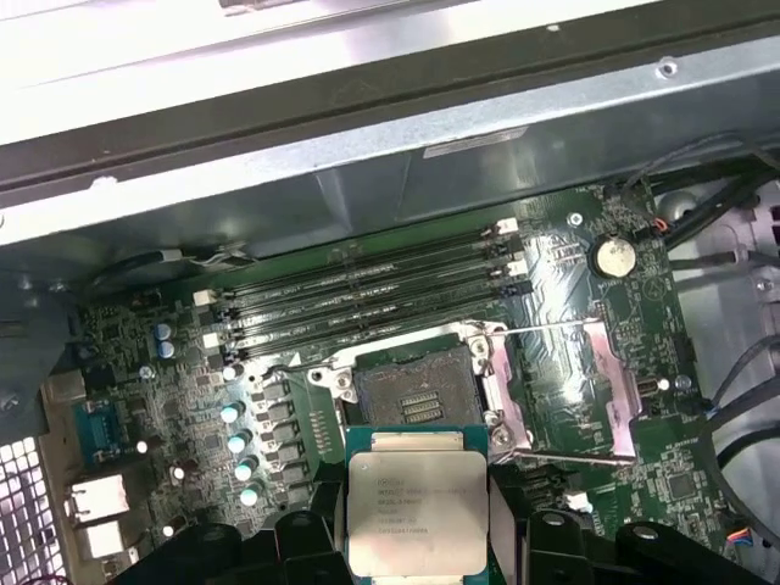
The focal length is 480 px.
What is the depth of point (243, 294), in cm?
24.1
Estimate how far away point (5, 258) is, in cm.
14.4
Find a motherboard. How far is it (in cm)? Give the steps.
Location: (524, 317)
Opposite edges: (151, 472), (693, 362)
Size in pixels = √((693 - 151)² + (472 - 362)²) = 553 px
True size ≈ 28.4 cm
Distance = focal length × true size / size in pixels = 480 × 28.4 / 553 = 24.7 cm
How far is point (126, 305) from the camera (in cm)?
24.2
